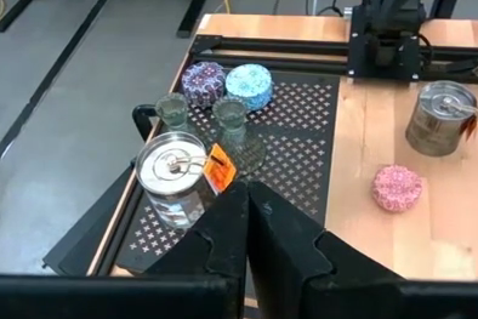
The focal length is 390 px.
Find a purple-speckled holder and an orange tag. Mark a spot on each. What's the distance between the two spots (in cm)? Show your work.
Purple-speckled holder: pixel (205, 73), depth ≈ 55.2 cm
Orange tag: pixel (218, 167), depth ≈ 40.8 cm
Offset in the image plane ≈ 12.0 cm
Depth offset = 55.2 − 40.8 = 14.4 cm
Total distance = √(offset in the image plane² + depth offset²) = √(12.0² + 14.4²) = 18.7 cm
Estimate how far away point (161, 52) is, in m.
2.23
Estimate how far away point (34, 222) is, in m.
1.64
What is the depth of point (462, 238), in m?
0.52
